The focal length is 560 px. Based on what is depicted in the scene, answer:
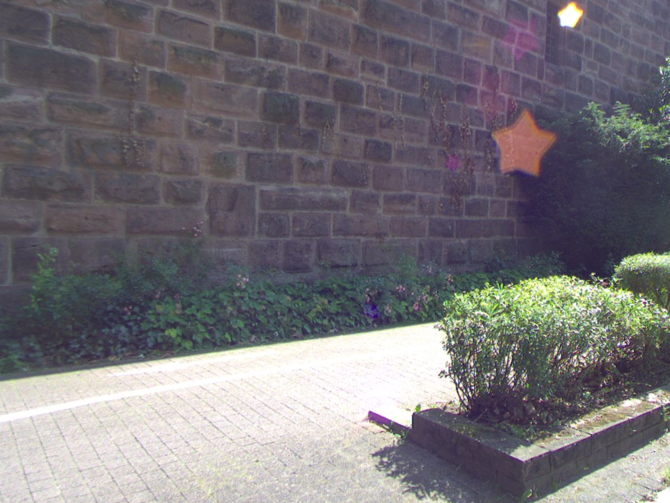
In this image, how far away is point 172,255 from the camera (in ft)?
22.8

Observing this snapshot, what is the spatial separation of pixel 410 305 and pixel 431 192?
2.77 metres

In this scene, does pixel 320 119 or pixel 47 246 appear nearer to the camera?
pixel 47 246

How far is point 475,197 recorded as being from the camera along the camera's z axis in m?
10.2

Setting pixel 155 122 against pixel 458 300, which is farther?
pixel 458 300

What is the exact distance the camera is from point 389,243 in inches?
342

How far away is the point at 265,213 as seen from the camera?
309 inches

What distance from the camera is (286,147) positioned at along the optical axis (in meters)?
7.95

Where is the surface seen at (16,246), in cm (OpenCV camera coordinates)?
(-327, -5, 633)

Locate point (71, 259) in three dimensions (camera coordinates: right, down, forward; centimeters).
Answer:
(-286, 8, 662)

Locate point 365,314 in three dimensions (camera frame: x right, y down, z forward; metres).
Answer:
(0.39, 0.76, 7.04)

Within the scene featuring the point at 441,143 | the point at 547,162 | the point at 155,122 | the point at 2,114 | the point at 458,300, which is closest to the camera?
the point at 2,114

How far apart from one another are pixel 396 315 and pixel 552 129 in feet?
17.3

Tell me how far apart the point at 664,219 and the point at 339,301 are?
793 centimetres

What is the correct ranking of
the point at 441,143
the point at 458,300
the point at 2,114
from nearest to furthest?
1. the point at 2,114
2. the point at 458,300
3. the point at 441,143

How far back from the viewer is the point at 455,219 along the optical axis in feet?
32.5

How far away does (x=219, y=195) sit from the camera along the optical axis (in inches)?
293

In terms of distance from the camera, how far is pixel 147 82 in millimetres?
6920

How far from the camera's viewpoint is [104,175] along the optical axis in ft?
22.1

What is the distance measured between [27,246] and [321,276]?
3.57 m

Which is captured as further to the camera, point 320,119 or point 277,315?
point 320,119

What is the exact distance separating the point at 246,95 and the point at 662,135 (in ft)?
26.0

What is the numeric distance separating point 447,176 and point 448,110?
3.70 feet
